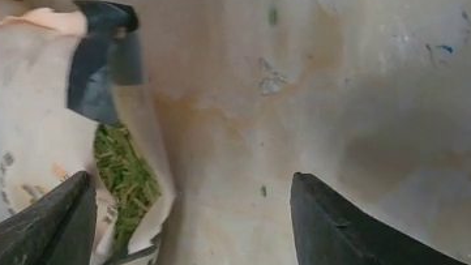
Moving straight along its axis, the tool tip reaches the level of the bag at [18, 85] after 4.6 cm.
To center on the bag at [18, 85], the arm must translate left.
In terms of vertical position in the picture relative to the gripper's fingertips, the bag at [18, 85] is further up.
